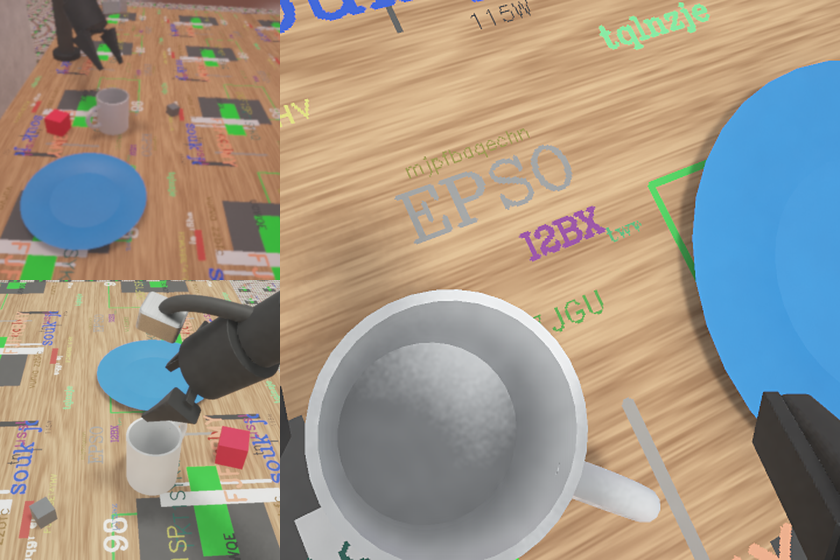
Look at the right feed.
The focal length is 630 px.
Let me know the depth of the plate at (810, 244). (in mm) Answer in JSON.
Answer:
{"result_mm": 294}
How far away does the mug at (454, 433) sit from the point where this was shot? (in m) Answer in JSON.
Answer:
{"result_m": 0.230}
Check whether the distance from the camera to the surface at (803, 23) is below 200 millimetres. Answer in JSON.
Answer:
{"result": false}
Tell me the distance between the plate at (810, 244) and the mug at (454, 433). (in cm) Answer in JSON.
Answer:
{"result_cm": 18.1}
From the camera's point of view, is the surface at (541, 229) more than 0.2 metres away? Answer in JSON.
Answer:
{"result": true}
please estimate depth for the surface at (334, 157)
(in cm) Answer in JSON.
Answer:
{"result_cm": 24.7}
